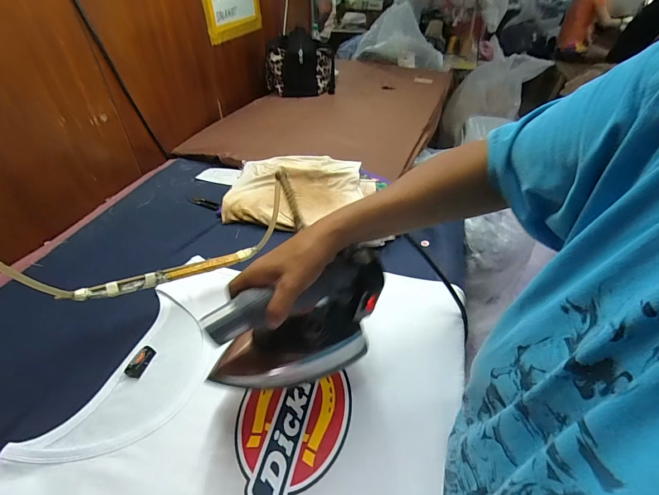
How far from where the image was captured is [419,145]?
3.418 ft

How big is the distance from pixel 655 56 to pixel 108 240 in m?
0.820

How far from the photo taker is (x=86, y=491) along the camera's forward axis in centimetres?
34.8

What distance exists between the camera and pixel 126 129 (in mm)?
823

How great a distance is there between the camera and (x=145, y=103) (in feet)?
3.058

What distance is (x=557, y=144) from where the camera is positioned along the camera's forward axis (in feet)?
0.856

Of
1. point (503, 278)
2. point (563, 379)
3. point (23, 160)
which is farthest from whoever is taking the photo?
point (503, 278)

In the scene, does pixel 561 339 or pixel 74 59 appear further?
pixel 74 59

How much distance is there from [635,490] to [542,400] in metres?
0.080

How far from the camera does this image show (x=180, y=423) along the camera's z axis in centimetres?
40.6

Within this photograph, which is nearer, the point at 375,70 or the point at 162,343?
the point at 162,343

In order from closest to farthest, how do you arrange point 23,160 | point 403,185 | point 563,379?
point 563,379
point 403,185
point 23,160

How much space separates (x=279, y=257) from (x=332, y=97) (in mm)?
1203

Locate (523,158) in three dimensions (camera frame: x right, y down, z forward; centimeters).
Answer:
(16.7, -7.7, 29.3)

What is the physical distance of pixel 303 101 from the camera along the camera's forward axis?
4.291 ft

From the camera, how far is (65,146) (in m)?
0.684

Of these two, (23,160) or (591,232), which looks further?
(23,160)

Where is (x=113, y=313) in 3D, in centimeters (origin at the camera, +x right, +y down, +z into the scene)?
(-35.8, 10.9, 53.7)

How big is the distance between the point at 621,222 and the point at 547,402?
121mm

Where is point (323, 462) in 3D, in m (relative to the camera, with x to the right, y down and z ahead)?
(-0.007, 0.246, 0.377)

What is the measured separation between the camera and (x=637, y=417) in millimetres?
158

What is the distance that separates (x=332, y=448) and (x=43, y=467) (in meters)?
0.324

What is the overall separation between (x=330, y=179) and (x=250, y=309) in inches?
20.64
